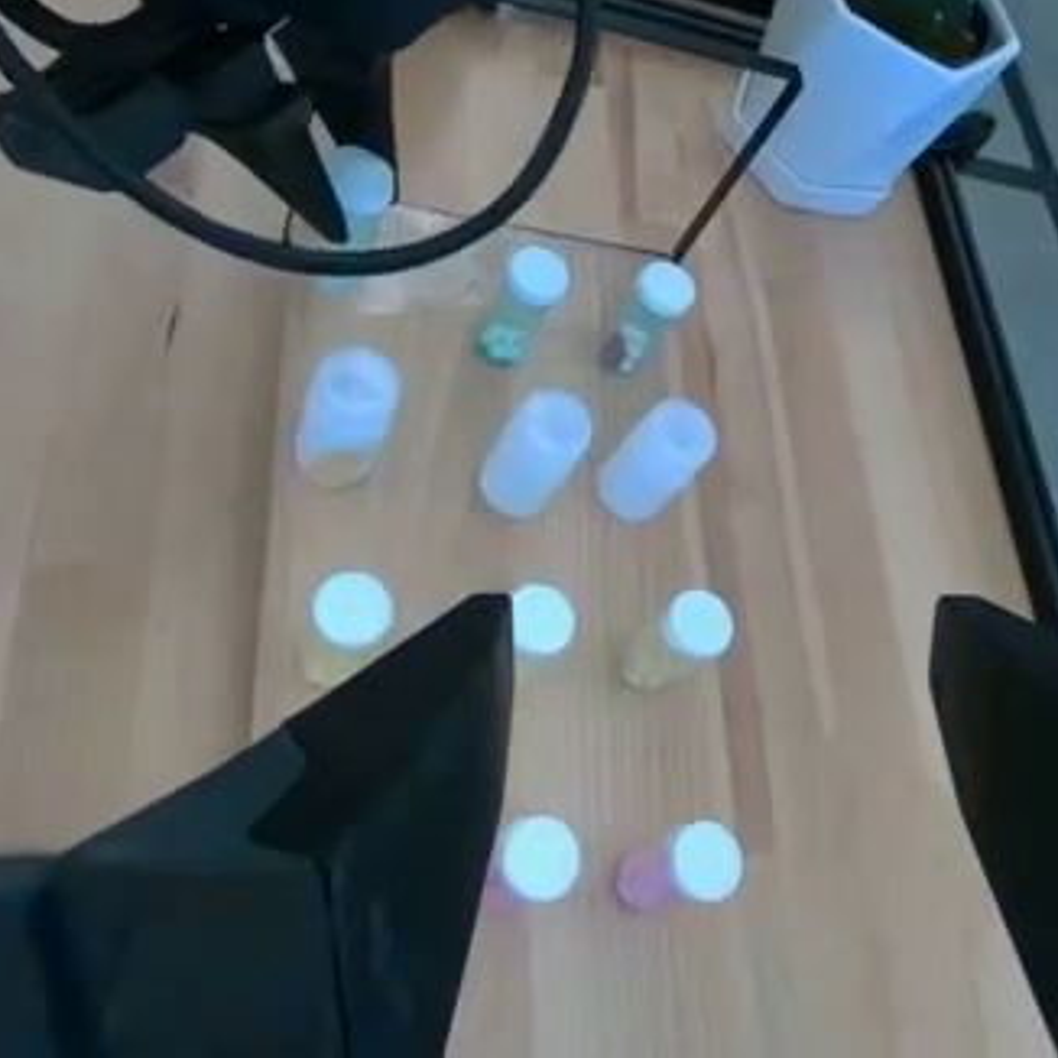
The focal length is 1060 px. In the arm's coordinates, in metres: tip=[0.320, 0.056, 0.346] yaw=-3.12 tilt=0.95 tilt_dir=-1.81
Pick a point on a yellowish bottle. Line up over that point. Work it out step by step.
Yellowish bottle: at (686, 640)
Going straight down, the gripper lands at: (324, 976)
Gap right in the image ≈ 0.107 m
Gap up in the image ≈ 0.112 m
Image right, in the arm's axes = (cos(yaw), sin(yaw)) = (cos(-3.12), sin(-3.12)) = (-1.000, -0.022)
Image up, in the arm's axes = (-sin(yaw), cos(yaw)) = (0.022, -1.000)
Move = gap right · image right + gap up · image up = 0.107 · (-1.000, -0.022) + 0.112 · (0.022, -1.000) = (-0.105, -0.114) m
New position = tip + move = (0.320, 0.056) + (-0.105, -0.114) = (0.215, -0.058) m
Distance to move = √((-0.105)² + (-0.114)²) = 0.155 m
Already lined up (within 0.02 m)? 0.155 ≥ 0.02, so no
